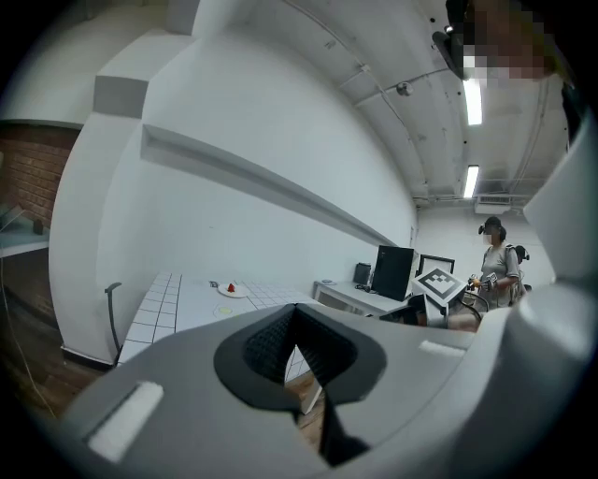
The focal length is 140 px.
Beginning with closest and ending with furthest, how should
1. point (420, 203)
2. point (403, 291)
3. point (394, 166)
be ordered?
point (403, 291) < point (394, 166) < point (420, 203)

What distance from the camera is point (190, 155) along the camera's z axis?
0.602 metres

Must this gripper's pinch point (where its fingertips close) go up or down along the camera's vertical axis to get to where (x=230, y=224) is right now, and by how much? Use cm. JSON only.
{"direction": "up", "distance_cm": 13.0}

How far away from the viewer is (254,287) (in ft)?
2.579

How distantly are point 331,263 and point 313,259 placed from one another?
24.3cm

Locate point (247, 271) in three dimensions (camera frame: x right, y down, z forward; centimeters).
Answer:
(-32.9, 22.2, 85.9)

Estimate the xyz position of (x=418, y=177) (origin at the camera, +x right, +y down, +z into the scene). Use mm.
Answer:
(2431, -1218, 2231)

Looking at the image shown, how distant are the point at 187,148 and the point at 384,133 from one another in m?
2.431

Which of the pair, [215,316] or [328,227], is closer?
[215,316]

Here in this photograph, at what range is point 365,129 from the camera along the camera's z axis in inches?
57.33

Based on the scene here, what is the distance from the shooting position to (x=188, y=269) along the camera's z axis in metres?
0.652

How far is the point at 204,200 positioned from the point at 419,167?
325.1cm

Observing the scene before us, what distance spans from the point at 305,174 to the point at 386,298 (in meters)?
1.210

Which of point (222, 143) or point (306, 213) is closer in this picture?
point (222, 143)

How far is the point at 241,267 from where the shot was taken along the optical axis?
0.834 metres

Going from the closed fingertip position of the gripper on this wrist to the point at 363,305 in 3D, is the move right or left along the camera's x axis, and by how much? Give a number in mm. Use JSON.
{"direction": "right", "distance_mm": 461}

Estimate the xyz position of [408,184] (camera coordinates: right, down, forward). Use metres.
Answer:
(2.464, -1.171, 2.574)

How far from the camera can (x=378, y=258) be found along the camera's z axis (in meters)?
1.207

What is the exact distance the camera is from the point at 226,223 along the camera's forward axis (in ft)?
2.514

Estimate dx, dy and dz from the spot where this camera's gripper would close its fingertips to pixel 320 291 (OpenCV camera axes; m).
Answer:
(0.186, 0.436, 1.103)

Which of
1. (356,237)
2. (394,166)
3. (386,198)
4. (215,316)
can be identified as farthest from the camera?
(394,166)

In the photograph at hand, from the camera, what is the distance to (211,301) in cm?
48.1

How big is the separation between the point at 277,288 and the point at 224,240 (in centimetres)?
44.5

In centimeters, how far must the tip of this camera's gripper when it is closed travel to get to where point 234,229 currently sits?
79.5

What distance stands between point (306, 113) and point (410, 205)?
3.198 m

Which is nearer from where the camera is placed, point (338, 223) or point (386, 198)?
point (338, 223)

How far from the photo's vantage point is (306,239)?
112.3 cm
